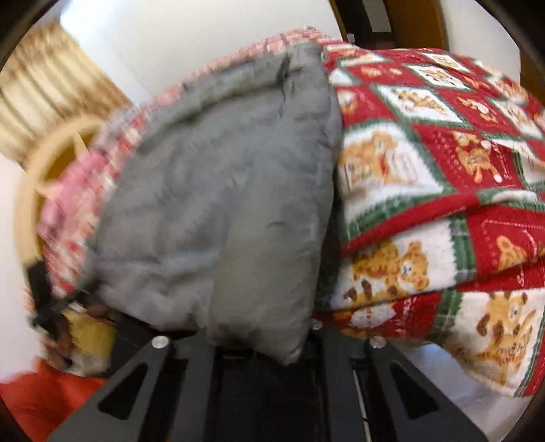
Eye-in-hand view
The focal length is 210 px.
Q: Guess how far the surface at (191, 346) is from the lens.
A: About 6.8 centimeters.
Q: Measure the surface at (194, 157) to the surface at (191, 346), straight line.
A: 21.1 centimeters or so.
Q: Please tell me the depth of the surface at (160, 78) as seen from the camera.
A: The depth is 172.7 centimeters.
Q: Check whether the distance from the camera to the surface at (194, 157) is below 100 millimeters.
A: no
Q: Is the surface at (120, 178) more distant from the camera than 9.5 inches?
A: yes
